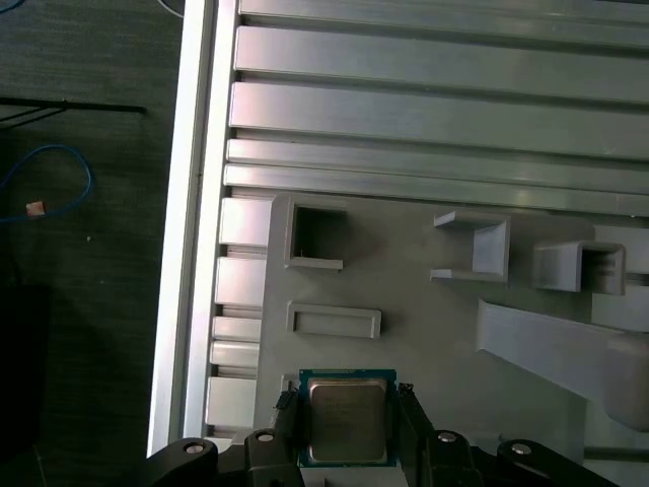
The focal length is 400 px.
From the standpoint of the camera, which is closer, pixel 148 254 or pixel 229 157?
pixel 229 157

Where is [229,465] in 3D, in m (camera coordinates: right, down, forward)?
(-0.025, 0.056, 0.103)

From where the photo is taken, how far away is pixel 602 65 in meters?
0.279

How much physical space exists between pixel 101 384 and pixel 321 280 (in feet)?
3.591

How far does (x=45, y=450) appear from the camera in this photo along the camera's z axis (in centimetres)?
109.3

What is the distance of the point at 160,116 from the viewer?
1.139m

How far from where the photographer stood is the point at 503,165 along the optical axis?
27.5 centimetres

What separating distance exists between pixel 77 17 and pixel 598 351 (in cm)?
147.4

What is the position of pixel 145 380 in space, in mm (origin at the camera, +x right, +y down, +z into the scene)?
(-495, 366, 1099)

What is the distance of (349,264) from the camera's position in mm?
263

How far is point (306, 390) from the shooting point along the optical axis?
0.147m

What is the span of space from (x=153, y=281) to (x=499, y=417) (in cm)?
104.0

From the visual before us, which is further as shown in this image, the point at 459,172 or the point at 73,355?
the point at 73,355

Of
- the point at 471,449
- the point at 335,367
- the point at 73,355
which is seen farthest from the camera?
the point at 73,355

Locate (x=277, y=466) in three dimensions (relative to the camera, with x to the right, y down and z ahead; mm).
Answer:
(-11, 50, 92)

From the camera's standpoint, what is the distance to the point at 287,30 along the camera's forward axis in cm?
27.5

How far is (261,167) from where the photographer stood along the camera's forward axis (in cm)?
27.2

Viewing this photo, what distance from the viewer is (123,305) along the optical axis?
3.642 feet

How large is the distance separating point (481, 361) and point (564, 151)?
0.156 metres

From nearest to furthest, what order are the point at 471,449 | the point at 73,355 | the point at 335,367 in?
1. the point at 471,449
2. the point at 335,367
3. the point at 73,355

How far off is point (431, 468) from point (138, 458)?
125.7 centimetres

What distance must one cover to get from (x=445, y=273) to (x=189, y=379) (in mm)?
179
